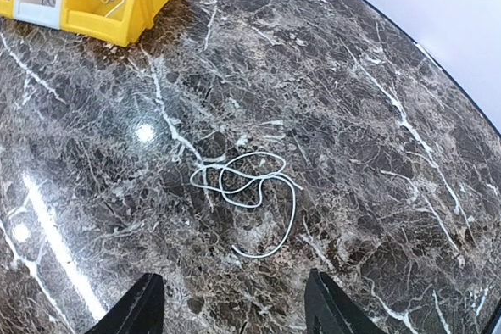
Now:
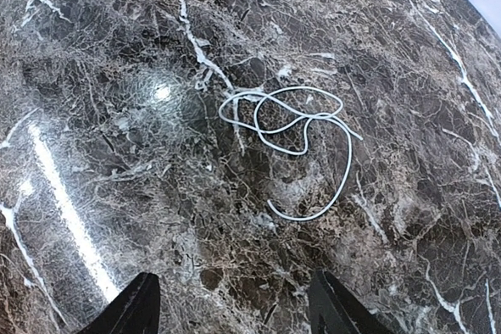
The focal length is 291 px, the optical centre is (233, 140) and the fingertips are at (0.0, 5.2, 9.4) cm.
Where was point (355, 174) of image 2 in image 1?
[302, 218]
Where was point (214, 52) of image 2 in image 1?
[185, 130]
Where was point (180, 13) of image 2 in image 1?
[155, 96]
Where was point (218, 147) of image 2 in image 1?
[193, 207]
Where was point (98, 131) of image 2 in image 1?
[100, 199]
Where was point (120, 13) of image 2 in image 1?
[107, 96]
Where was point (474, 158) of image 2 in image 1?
[412, 190]
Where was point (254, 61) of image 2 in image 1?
[217, 135]
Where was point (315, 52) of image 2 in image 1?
[267, 121]
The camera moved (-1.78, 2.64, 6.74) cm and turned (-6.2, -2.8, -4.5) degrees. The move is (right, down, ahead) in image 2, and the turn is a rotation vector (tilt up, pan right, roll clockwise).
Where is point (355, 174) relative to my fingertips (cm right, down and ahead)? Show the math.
In image 1: (302, 218)
Lens distortion: too large to triangulate
Estimated depth ≈ 20.9 cm
Right of the camera ≈ 9.4 cm
Down from the camera ≈ 2.6 cm
From the fingertips = (right, down, depth) − fingertips = (9.4, 2.6, 20.9) − (0.0, 5.2, 9.4) = (9.4, -2.6, 11.5) cm
Between the fingers? no
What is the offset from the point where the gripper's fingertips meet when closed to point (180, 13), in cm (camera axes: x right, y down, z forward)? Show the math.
In image 1: (155, 96)
Lens distortion: too large to triangulate
Estimated depth ≈ 25.1 cm
Right of the camera ≈ -5.0 cm
Down from the camera ≈ -11.8 cm
From the fingertips = (right, down, depth) − fingertips = (-5.0, -11.8, 25.1) − (0.0, 5.2, 9.4) = (-5.0, -17.0, 15.7) cm
Between the fingers? no
